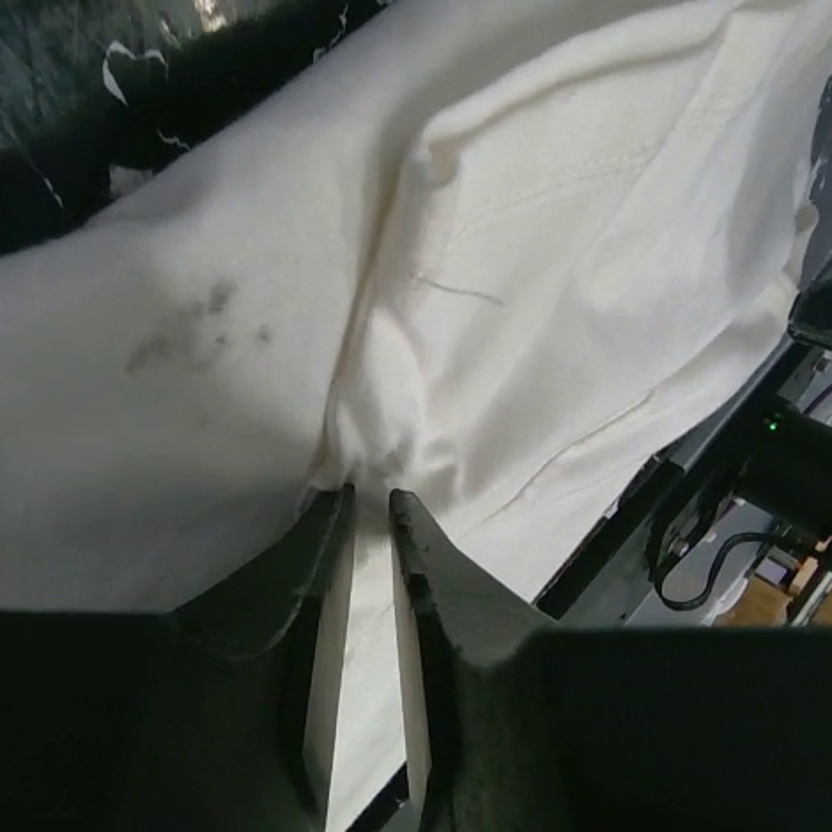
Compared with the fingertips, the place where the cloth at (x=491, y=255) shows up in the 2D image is higher.
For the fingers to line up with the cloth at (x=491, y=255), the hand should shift 2.2 cm right.
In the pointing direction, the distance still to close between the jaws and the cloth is 1.8 cm.
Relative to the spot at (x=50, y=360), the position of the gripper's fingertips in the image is lower.
